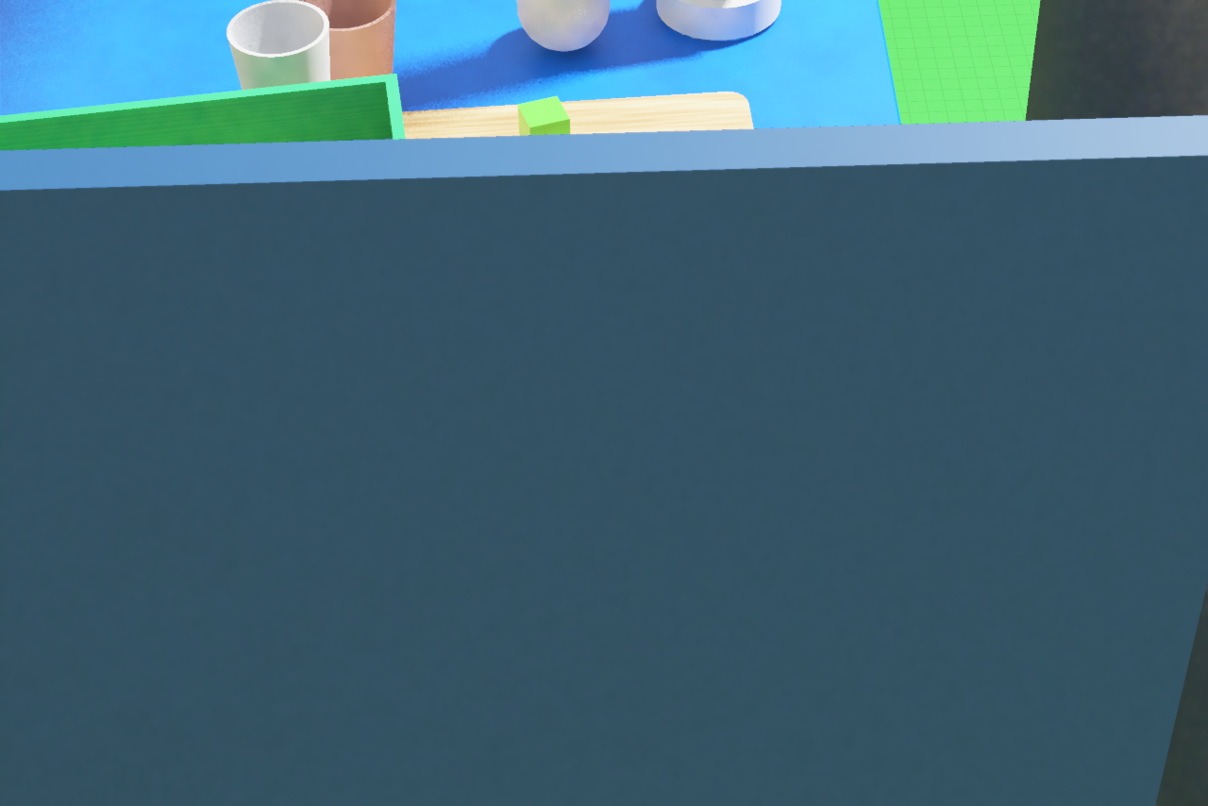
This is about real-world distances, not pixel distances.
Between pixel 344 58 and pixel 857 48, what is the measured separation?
0.37m

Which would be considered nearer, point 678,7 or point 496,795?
point 496,795

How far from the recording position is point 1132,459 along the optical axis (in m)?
0.76

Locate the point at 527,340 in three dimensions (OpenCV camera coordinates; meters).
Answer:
(-0.025, -0.020, 0.721)

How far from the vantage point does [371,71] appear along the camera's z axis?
5.031 ft

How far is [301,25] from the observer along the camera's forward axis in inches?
58.15

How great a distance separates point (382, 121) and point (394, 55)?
226mm

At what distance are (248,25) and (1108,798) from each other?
82.5 cm

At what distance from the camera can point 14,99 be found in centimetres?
159.1

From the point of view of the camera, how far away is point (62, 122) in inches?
54.02

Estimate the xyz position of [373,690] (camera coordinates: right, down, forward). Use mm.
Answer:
(-86, 107, 840)

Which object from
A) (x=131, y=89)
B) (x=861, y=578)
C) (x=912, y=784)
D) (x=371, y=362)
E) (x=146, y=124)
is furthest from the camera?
(x=131, y=89)

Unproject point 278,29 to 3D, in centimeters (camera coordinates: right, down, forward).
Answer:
(-21.4, -24.6, 148.1)

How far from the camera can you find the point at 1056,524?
783mm

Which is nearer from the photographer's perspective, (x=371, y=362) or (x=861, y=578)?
(x=371, y=362)

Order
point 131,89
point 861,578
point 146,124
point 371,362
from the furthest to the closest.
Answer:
1. point 131,89
2. point 146,124
3. point 861,578
4. point 371,362

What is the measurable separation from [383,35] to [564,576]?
797mm

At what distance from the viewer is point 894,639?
32.44 inches

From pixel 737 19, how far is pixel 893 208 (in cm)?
94.3

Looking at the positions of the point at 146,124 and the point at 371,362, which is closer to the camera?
the point at 371,362

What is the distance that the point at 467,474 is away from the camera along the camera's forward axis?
0.76 meters

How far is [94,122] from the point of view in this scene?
1375 mm

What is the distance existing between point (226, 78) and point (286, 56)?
0.630 ft
